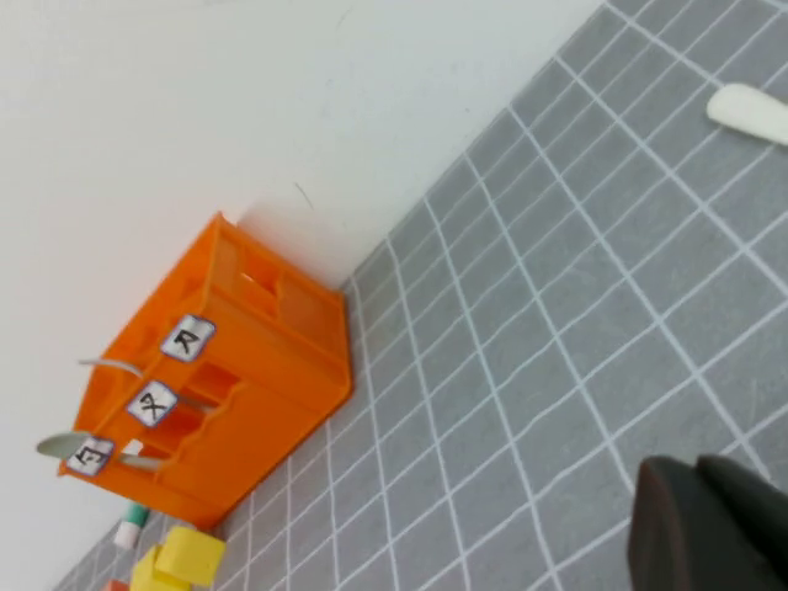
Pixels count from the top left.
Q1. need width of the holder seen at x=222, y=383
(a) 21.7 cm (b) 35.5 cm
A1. (a) 21.7 cm

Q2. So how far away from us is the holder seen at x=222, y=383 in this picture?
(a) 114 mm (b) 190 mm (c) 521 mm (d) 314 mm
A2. (c) 521 mm

